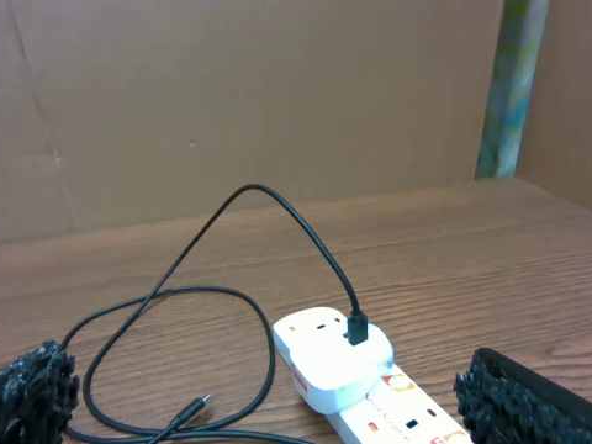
Looking through the wrist camera, do I go up or down to face the white adapter near (337, 369) head-on? Shift down.
Looking at the image, is the white adapter near (337, 369) situated on the gripper's left or right? Should be right.
How far should I advance the hand so its fingertips are level with the white adapter near (337, 369)? No need to be exact. The white adapter near (337, 369): 127 millimetres.
